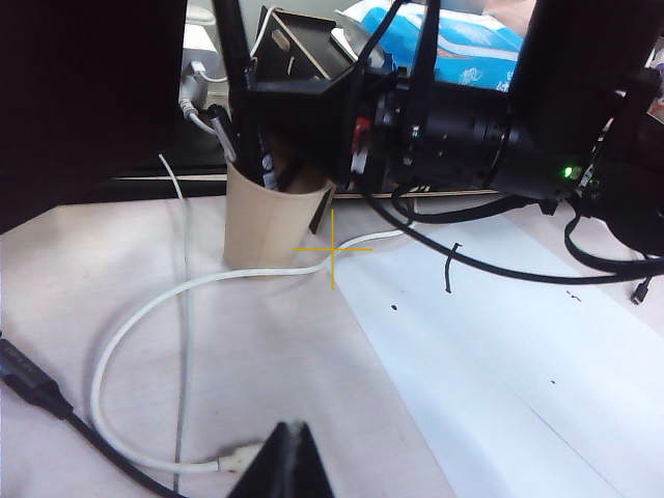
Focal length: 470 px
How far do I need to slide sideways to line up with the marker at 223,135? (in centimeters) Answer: To line the gripper up with the marker at 223,135, it needs to move 6.4 centimetres to the left.
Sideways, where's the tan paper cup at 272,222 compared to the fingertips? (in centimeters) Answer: Lining my fingers up with the tan paper cup at 272,222 takes a sideways move of 4.0 centimetres to the left.
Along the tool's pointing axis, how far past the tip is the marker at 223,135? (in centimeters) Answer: Moving straight along its axis, the tool tip reaches the level of the marker at 223,135 after 22.0 centimetres.
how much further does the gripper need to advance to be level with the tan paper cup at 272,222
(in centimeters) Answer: Along the gripper's pointing direction, the tan paper cup at 272,222 lies ahead of the fingertips by 22.5 centimetres.
